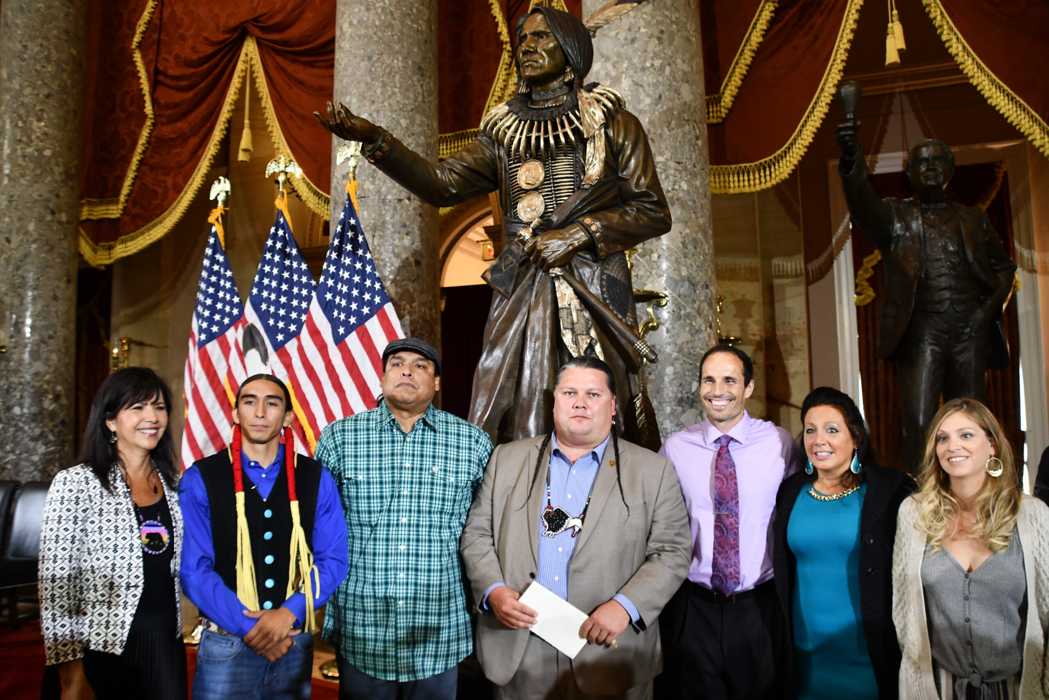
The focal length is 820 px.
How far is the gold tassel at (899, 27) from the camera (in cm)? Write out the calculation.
Endpoints: (895, 8), (903, 51)
Physical size ≈ 27.3 cm
Apparent size = √((903 - 895)² + (51 - 8)²) = 44 px
Distance = focal length · physical size / apparent size = 820 · 27.3 / 44 = 508.8 cm
